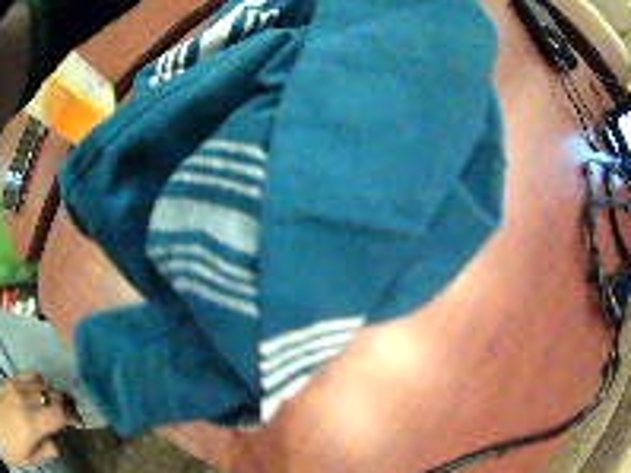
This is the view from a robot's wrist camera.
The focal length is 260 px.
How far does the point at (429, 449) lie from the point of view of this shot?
5.7 in
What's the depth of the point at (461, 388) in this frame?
6.0 in
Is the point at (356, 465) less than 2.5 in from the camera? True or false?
False
